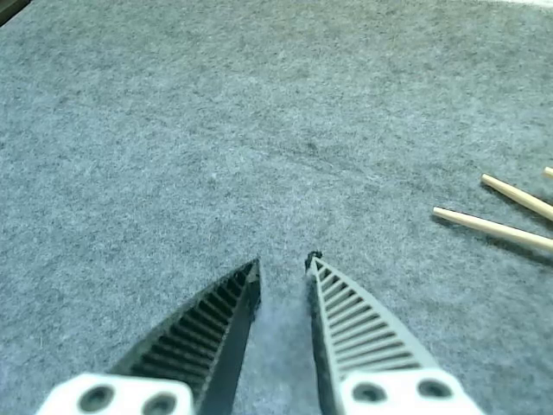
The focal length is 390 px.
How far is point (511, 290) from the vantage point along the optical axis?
0.552 feet

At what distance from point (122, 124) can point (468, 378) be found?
25.4cm

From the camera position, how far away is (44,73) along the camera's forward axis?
0.33 m

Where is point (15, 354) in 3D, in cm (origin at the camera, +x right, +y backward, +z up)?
(-13.2, -19.7, -7.4)

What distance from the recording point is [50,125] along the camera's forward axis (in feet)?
0.96

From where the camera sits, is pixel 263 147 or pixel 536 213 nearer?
pixel 536 213

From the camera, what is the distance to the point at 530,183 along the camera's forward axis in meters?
0.19

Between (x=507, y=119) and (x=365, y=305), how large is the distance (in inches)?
7.07

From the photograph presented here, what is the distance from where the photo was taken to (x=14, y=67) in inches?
13.61

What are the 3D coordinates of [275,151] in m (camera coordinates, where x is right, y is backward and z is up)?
(-0.001, -0.236, 0.034)

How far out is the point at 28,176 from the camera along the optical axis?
0.27 metres

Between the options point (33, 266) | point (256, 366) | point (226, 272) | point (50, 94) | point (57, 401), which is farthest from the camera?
point (50, 94)

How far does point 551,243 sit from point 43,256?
0.858 feet

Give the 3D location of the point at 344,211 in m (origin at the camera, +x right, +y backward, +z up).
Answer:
(0.036, -0.204, -0.002)

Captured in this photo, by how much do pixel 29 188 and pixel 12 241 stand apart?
0.04 m

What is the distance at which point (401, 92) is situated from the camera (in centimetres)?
24.1

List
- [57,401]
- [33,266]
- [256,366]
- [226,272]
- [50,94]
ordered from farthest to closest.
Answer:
[50,94]
[33,266]
[226,272]
[256,366]
[57,401]

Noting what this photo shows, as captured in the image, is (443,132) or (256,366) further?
(443,132)

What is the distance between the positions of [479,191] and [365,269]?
7.1cm

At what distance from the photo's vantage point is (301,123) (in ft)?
0.80

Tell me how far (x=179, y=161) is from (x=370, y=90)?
129 mm

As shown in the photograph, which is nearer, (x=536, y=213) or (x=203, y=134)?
(x=536, y=213)

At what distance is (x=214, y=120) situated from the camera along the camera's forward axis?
0.26m
